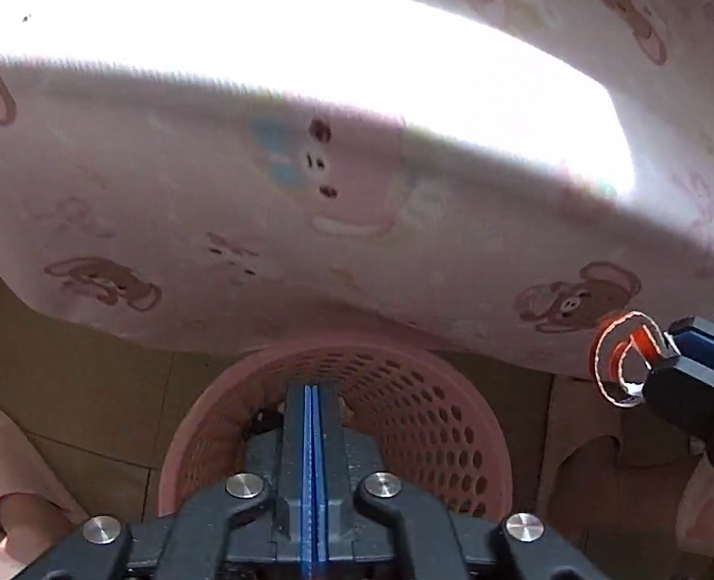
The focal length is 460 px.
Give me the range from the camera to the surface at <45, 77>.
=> 8.7 centimetres
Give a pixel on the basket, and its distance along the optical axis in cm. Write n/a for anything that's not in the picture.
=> <455, 418>, 33.9 centimetres
